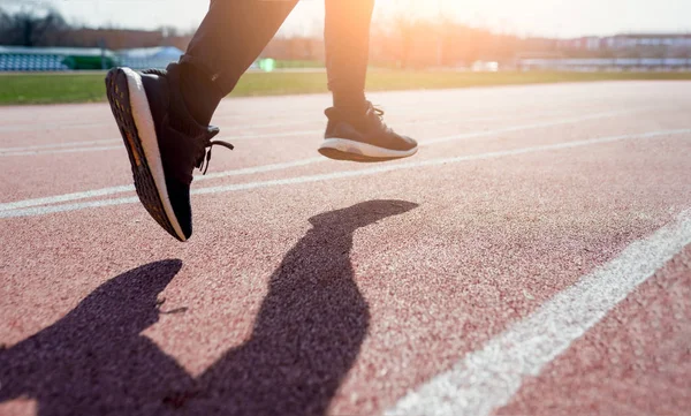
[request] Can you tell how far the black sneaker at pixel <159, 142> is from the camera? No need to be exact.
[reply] 48 in
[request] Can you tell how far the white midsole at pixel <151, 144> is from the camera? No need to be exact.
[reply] 48 in
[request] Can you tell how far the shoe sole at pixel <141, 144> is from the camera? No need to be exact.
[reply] 48 in
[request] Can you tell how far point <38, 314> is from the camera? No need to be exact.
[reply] 43 in
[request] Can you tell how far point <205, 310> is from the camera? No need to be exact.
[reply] 43 in
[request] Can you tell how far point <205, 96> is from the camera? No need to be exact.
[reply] 51 in
